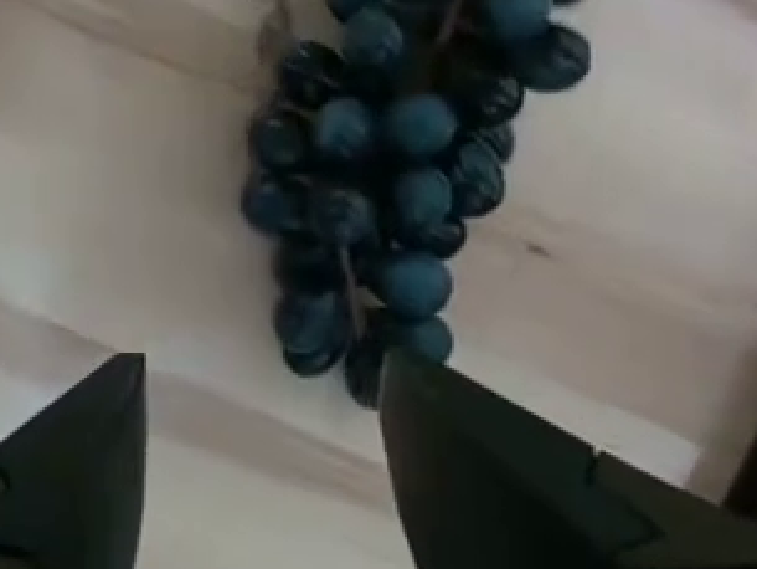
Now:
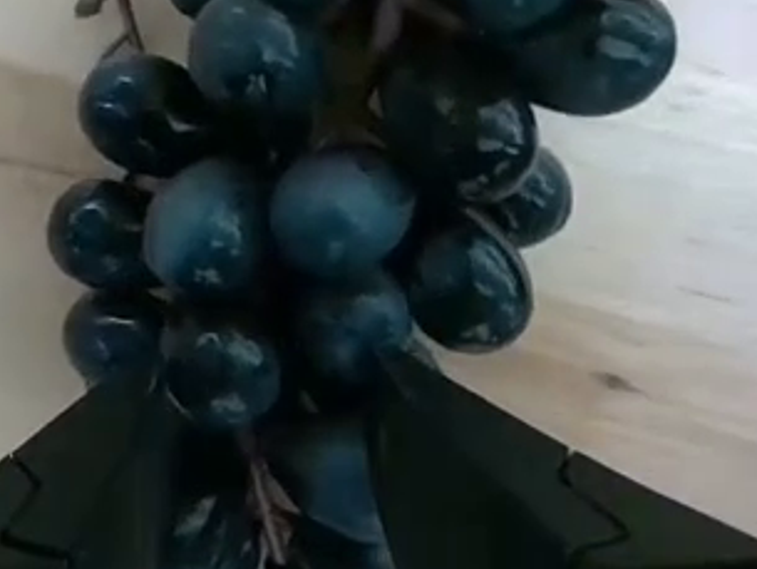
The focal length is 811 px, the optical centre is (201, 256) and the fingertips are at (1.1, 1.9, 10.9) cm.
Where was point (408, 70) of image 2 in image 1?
[456, 56]
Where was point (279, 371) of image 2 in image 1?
[375, 220]
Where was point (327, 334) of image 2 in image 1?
[410, 199]
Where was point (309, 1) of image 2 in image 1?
[406, 16]
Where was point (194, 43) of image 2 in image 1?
[348, 37]
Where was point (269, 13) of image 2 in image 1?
[390, 23]
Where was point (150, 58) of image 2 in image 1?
[310, 41]
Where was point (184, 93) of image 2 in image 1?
[333, 62]
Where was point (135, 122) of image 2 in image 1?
[304, 77]
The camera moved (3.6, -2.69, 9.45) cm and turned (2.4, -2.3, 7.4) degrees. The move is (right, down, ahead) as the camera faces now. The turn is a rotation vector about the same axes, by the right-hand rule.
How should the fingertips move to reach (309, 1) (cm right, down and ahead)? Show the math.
Same point in image 1: (406, 16)
Lens distortion: small
With the camera's turn undone = (406, 16) rotated by (-2.4, 2.3, -7.4) degrees = (408, 24)
Shift in x = 408 − 309 = 99 px
Pixels from centre = 408 − 201 = 207 px
Depth = (focal length × move right − pixels from centre × move ahead) ÷ shift = (811 × 3.6 − 207 × 9.45) ÷ 99 = (2919.6 − 1956.15) ÷ 99 = 963.45 ÷ 99 = 9.7 cm
Right of the camera = (x − centre x) × depth ÷ focal length = (309 − 201) × 9.7 ÷ 811 = 1.3 cm
Down from the camera = (y − centre y) × depth ÷ focal length = (1 − 256) × 9.7 ÷ 811 = -3.0 cm
Offset = (right, down, depth) − fingertips = (1.3, -3.0, 9.7) − (1.1, 1.9, 10.9) = (0.2, -4.9, -1.2) cm
Between the fingers? no
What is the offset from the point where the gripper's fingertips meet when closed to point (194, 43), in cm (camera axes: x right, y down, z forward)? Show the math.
Same point in image 1: (348, 37)
Lens distortion: small
With the camera's turn undone = (348, 37) rotated by (-2.4, 2.3, -7.4) degrees = (353, 52)
Shift in x = 353 − 194 = 159 px
Pixels from centre = 353 − 201 = 152 px
Depth = (focal length × move right − pixels from centre × move ahead) ÷ shift = (811 × 3.6 − 152 × 9.45) ÷ 159 = (2919.6 − 1436.4) ÷ 159 = 1483.2 ÷ 159 = 9.3 cm
Right of the camera = (x − centre x) × depth ÷ focal length = (194 − 201) × 9.3 ÷ 811 = -0.1 cm
Down from the camera = (y − centre y) × depth ÷ focal length = (43 − 256) × 9.3 ÷ 811 = -2.4 cm
Offset = (right, down, depth) − fingertips = (-0.1, -2.4, 9.3) − (1.1, 1.9, 10.9) = (-1.2, -4.3, -1.6) cm
Between the fingers? no
